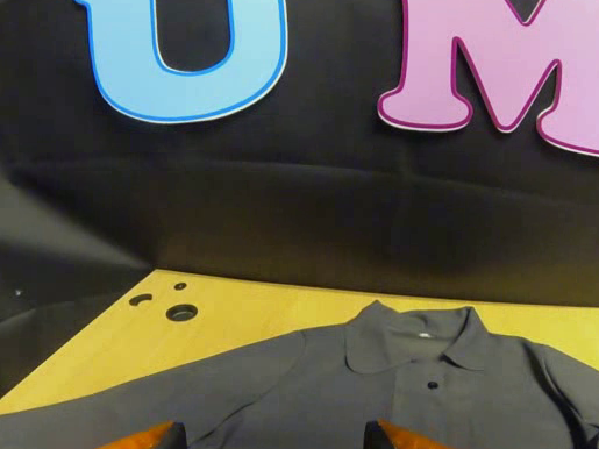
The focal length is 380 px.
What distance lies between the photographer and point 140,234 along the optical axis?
624mm

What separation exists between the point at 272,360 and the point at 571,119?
1.763ft

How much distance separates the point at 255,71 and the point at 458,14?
0.872ft

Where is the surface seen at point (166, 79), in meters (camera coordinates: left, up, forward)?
(0.177, 0.231, 0.456)

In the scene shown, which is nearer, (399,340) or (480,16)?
(480,16)

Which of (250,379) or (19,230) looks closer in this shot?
(250,379)

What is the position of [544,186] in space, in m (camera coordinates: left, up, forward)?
(-0.339, 0.069, 0.434)

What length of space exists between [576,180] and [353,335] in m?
0.413

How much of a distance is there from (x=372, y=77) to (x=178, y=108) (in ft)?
0.855

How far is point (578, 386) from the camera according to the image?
0.342 metres

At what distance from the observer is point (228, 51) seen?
1.402ft

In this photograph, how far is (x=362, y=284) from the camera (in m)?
0.598

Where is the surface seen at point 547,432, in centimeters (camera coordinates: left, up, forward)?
(-30.5, -26.6, 30.4)

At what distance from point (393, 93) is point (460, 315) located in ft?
1.270

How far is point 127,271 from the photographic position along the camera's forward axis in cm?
68.7

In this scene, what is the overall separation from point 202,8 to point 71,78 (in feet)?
0.822

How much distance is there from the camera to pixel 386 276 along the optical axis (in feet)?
1.905

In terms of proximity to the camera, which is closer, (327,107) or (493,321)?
(327,107)

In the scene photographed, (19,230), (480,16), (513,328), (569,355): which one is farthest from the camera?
(19,230)

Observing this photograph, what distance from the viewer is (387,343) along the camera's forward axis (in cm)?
48.5

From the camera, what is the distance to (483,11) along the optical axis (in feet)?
1.092

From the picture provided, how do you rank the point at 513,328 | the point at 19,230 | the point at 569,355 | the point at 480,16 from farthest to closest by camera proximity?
the point at 19,230
the point at 513,328
the point at 569,355
the point at 480,16

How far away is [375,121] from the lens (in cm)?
44.7
